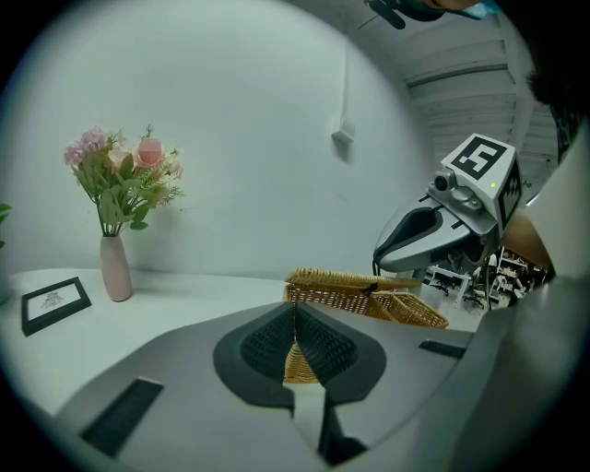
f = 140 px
Q: The spot at (x=302, y=305) is how far from the camera?
A: around 10.0 centimetres
Q: Could you estimate how much farther the spot at (x=336, y=168) is from the camera than the spot at (x=226, y=194)?
A: around 15.9 centimetres
Q: Can you tell if the spot at (x=395, y=178) is closer to the camera than the spot at (x=250, y=210)?
A: no
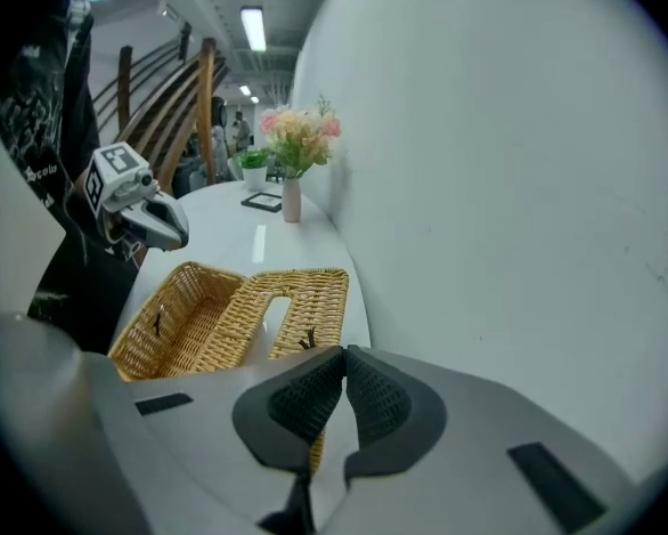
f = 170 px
Q: The lid at (x=315, y=297) is how far from the camera?
A: around 17.4 centimetres
Q: Could you estimate how much farther the spot at (x=221, y=302) is from the camera than the spot at (x=437, y=351)?
A: around 7.9 centimetres
Q: Can you tell if the box at (x=189, y=310) is closer to the camera than the spot at (x=301, y=140)?
A: yes
